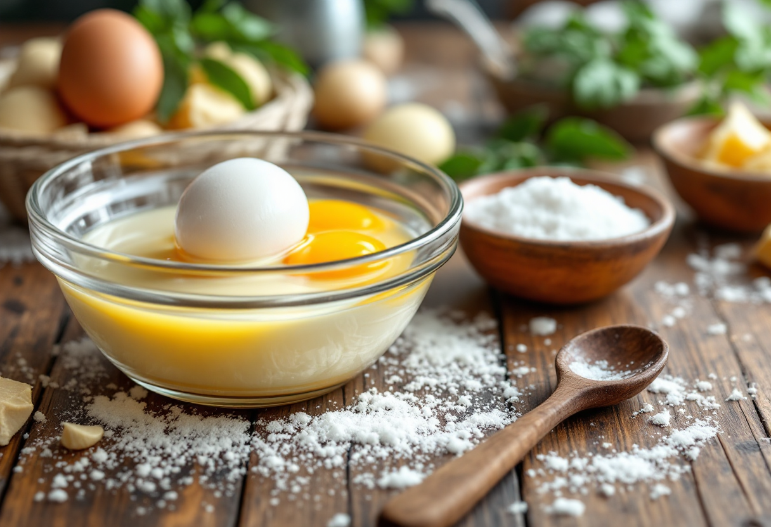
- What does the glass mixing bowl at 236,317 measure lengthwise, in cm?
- 15.0 cm.
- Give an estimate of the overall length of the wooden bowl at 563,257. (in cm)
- 9.0 cm.
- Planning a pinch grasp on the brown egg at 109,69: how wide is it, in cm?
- 5.3 cm.
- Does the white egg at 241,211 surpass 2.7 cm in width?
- Yes.
